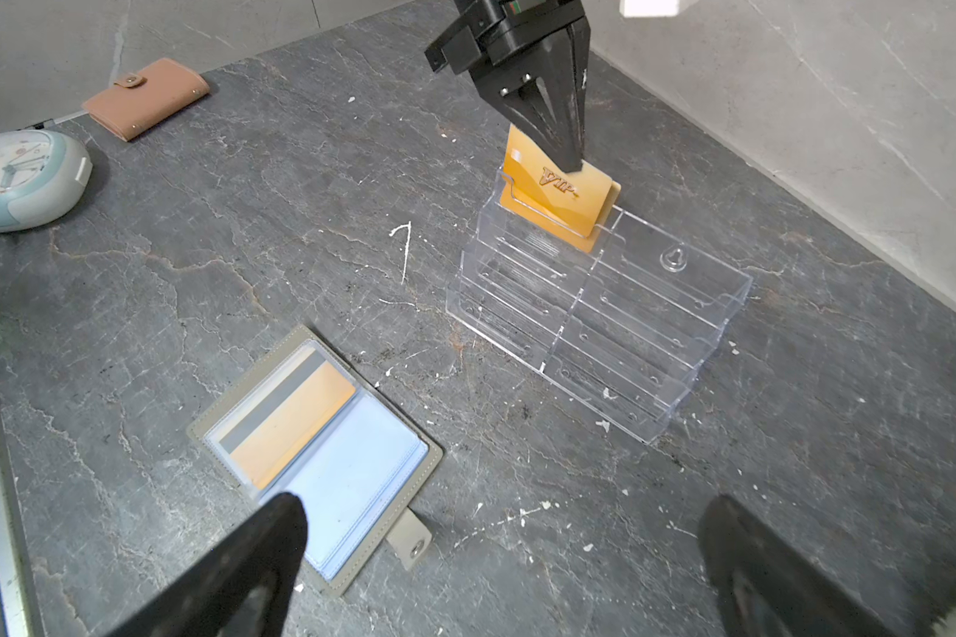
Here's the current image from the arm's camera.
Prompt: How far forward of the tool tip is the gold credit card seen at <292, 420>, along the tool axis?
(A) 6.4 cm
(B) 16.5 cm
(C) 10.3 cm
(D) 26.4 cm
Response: (B)

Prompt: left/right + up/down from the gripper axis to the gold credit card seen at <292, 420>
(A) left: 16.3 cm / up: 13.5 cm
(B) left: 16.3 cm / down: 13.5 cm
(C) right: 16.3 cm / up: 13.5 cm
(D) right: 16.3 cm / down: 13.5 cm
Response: (B)

